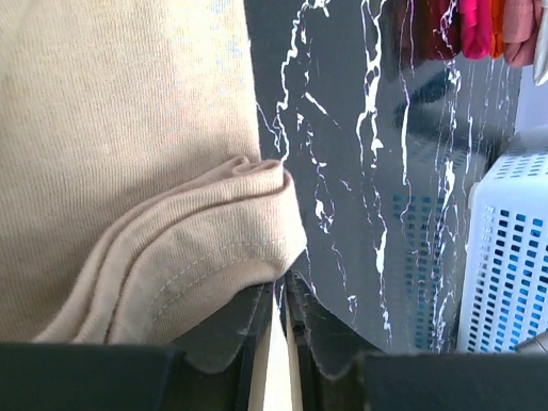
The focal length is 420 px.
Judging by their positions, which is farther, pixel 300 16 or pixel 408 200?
pixel 408 200

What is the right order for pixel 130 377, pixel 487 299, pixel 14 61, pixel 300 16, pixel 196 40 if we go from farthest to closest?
pixel 487 299
pixel 300 16
pixel 196 40
pixel 14 61
pixel 130 377

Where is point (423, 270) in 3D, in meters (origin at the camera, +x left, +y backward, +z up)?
(-0.119, -0.325, -0.052)

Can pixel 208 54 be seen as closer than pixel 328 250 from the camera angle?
Yes

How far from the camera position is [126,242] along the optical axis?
0.098 meters

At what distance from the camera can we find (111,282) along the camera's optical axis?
0.095 meters

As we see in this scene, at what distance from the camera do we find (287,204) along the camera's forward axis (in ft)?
0.393

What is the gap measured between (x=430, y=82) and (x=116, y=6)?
21.5 cm

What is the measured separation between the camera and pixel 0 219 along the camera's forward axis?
8.2cm

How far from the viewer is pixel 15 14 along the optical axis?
78mm

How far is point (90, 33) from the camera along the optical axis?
8.9cm

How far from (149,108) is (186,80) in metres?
0.013

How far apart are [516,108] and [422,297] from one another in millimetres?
316

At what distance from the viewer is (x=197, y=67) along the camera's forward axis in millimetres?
113

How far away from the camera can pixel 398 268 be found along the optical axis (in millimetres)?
277

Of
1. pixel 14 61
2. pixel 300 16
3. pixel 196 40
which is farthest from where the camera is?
pixel 300 16

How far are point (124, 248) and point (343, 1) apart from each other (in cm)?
13.1

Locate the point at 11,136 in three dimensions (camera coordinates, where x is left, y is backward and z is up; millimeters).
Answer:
(51, -81, 13)

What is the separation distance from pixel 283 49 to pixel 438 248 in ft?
0.853

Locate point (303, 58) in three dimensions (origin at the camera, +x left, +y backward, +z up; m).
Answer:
(-0.011, -0.153, 0.054)

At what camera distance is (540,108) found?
51.1 cm

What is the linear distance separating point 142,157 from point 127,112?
0.011 meters

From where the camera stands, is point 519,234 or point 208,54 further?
point 519,234
